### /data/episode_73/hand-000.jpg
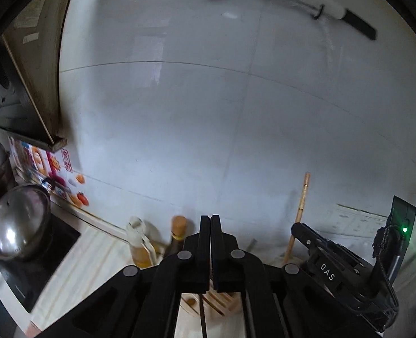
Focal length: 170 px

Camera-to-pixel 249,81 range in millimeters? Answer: Approximately 227 millimetres.
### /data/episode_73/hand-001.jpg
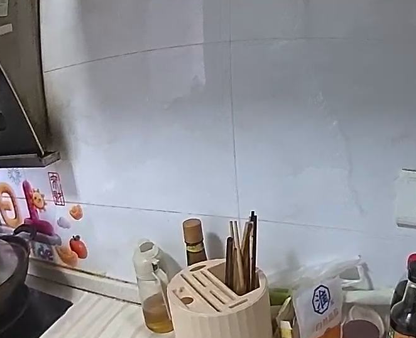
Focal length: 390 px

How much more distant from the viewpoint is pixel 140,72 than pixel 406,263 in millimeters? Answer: The gap is 129 millimetres.
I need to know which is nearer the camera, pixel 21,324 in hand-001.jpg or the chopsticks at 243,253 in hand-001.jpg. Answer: Closer: the chopsticks at 243,253 in hand-001.jpg
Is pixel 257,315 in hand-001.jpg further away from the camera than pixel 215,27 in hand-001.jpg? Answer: Nope
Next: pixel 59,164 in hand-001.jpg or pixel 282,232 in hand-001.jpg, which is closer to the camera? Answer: Pretty sure it's pixel 282,232 in hand-001.jpg.
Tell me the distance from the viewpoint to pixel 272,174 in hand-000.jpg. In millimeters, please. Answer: Somewhere near 298 millimetres.
